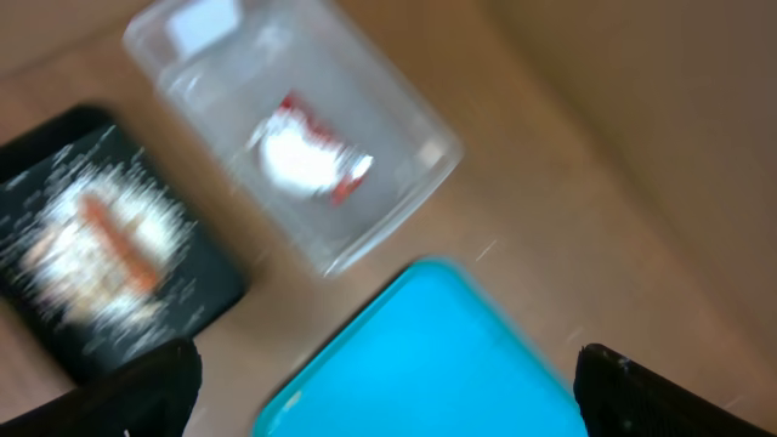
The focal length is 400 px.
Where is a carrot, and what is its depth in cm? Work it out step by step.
Location: (143, 277)
Edges: (83, 197), (153, 288)
Span in pixels = sqrt((153 - 83)^2 + (288 - 197)^2) = 115 px
Physical span: about 12.6 cm
Distance from the camera = focal length * physical span / span in pixels = 400 * 12.6 / 115 = 43.8 cm
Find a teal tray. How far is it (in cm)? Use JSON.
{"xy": [427, 370], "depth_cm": 46.9}
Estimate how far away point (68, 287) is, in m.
0.401
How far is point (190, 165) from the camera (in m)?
0.458
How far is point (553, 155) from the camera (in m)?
0.570
